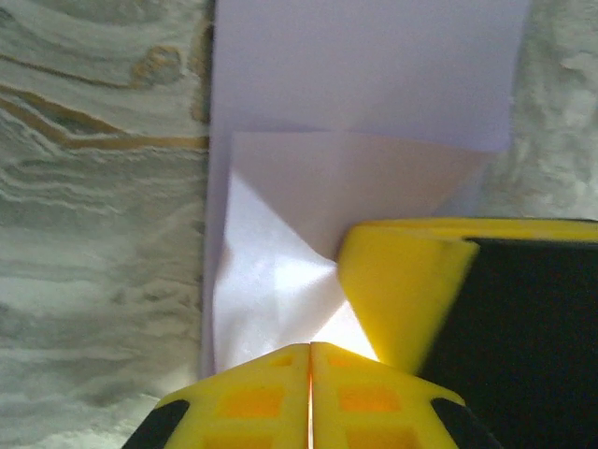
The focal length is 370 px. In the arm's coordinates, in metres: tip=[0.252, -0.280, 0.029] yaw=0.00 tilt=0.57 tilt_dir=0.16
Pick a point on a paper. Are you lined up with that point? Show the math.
Paper: pixel (422, 69)
Going straight down, the gripper lands at: (282, 334)
Error right in the image ≈ 0.044 m
Error up in the image ≈ 0.070 m
Image right, in the arm's axes = (cos(yaw), sin(yaw)) = (cos(0.00), sin(0.00)) = (1.000, 0.000)
Image up, in the arm's axes = (-sin(yaw), cos(yaw)) = (0.000, 1.000)
Move = error right × image right + error up × image up = 0.044 × (1.000, 0.000) + 0.070 × (0.000, 1.000) = (0.044, 0.070) m
New position = tip + move = (0.252, -0.280) + (0.044, 0.070) = (0.296, -0.210) m
Distance to move = √(0.044² + 0.070²) = 0.083 m
Lined up (within 0.02 m)? 0.083 ≥ 0.02, so no
